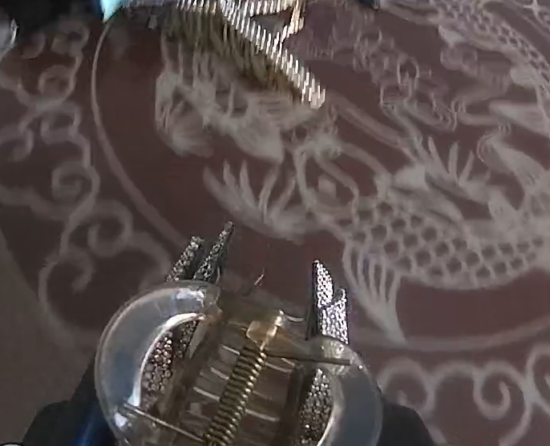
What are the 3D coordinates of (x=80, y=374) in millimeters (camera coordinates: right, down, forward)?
(-59, 47, 138)

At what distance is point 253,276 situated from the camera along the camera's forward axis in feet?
0.518

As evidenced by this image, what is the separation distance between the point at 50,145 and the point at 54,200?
0.027 m

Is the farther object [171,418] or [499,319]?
[499,319]

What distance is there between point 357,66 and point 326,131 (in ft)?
0.140

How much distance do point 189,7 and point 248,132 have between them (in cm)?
5.9

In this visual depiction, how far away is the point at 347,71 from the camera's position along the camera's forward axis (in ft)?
0.678

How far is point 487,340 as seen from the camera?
0.153m

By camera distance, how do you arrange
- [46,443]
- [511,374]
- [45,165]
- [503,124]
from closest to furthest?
[46,443] < [511,374] < [45,165] < [503,124]

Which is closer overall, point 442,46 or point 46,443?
point 46,443

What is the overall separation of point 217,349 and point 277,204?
0.303 feet

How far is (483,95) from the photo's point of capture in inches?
8.21

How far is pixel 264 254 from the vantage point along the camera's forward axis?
0.162 meters

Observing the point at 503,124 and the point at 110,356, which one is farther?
the point at 503,124

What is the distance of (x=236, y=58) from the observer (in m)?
0.194

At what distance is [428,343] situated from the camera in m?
0.151

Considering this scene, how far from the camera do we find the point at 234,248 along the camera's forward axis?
0.162 m

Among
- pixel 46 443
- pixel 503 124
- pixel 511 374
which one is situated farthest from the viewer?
pixel 503 124

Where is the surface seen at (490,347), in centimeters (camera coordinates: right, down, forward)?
(7.4, 4.1, 15.2)

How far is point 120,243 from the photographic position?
16.0 cm

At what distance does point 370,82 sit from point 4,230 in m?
0.160

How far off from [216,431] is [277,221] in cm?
9.7

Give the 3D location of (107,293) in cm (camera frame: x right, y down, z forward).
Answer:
(-5.4, 2.3, 15.1)
